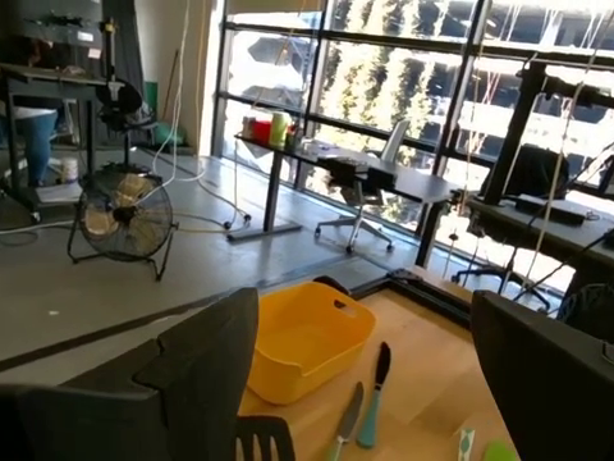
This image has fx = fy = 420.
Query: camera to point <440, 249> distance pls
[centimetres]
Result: 315.4 cm from the camera.
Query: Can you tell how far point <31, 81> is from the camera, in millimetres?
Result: Roughly 2621 mm.
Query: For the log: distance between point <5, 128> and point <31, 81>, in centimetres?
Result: Close to 46.1 cm.
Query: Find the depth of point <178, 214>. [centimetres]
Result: Maybe 337.6 cm.
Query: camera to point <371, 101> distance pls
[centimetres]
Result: Somewhere near 391.5 cm.
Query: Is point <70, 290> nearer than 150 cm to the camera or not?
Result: nope
